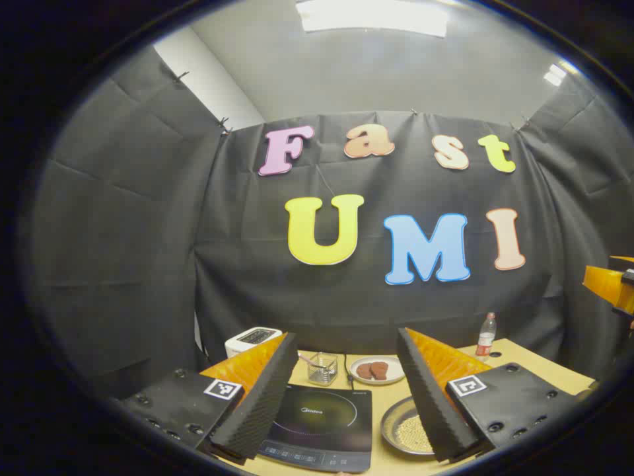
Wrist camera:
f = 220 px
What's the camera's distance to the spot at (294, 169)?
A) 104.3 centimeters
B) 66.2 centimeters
A) 104.3 centimeters
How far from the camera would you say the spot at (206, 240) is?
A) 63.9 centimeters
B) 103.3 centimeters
B) 103.3 centimeters
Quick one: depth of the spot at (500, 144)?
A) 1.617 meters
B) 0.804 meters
B) 0.804 meters
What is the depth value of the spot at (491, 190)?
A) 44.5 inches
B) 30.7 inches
B) 30.7 inches
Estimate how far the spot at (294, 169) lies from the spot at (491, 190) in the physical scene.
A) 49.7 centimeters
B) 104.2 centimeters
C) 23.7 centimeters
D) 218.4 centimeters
B) 104.2 centimeters
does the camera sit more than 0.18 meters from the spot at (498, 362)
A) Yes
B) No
A) Yes
